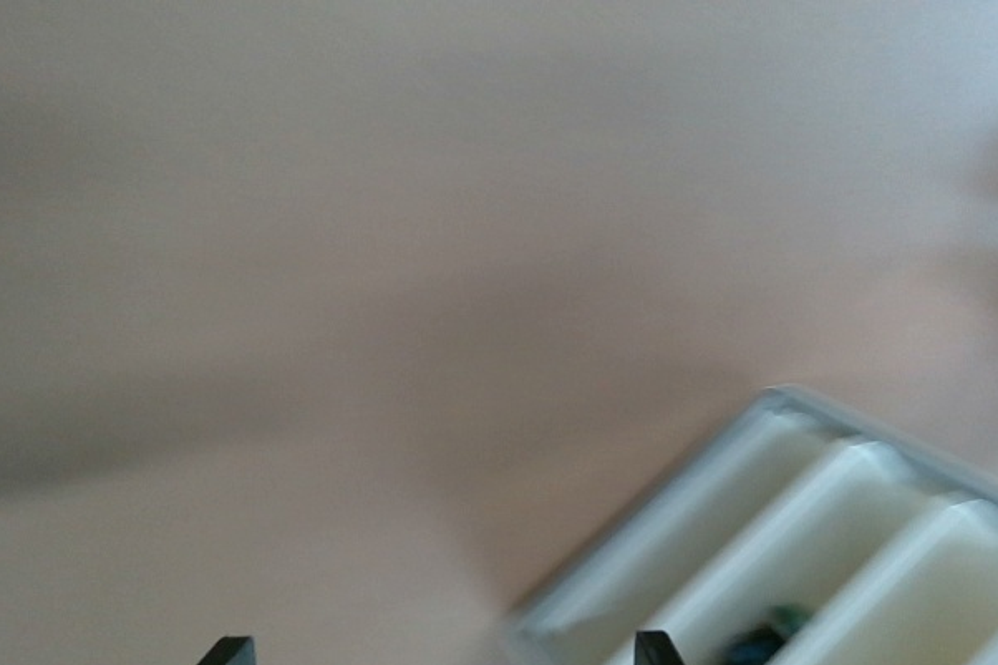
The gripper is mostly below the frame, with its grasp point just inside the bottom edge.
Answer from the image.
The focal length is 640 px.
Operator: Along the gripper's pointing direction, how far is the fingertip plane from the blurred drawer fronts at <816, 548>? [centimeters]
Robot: 30.6 cm
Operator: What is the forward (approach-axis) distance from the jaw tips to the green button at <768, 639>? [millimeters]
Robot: 296 mm
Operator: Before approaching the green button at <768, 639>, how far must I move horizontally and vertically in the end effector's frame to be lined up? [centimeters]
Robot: right by 21.6 cm / down by 13.7 cm
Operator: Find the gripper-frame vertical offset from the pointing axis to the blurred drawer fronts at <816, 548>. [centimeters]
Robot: down by 7.1 cm
